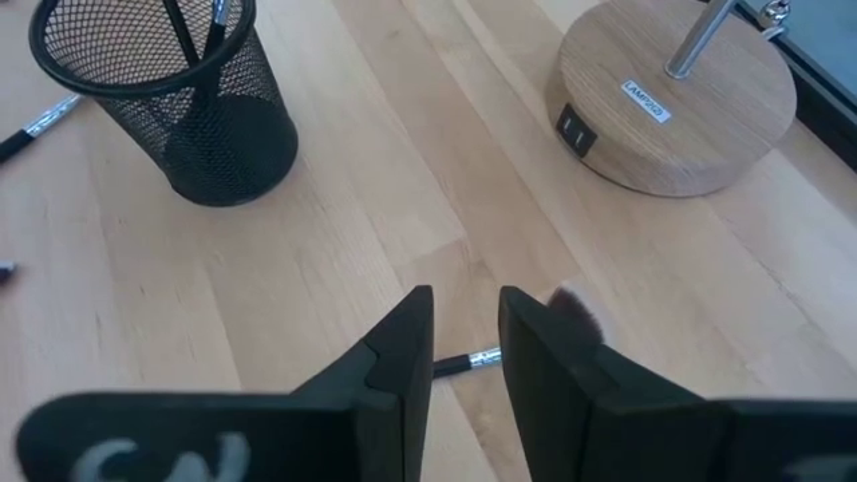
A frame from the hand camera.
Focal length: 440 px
**Question:** Where, right or left, would the thin dark brush handle @ (22, 141) be in a left-right mirrored copy of the picture?
**Answer:** right

**Question:** If this photo were cut into a left photo and a right photo, which one, left or right, would the thin dark brush handle @ (22, 141) mostly be missing from?
**Answer:** right

